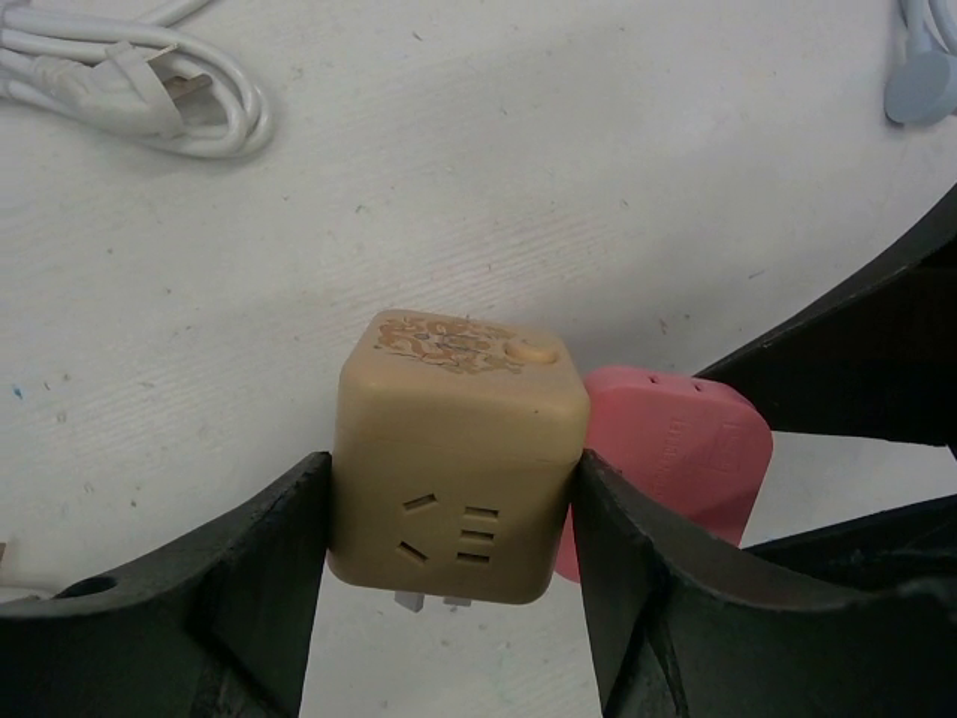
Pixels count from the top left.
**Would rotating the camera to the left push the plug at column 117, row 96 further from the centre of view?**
no

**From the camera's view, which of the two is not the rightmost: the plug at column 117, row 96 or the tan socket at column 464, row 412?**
the plug

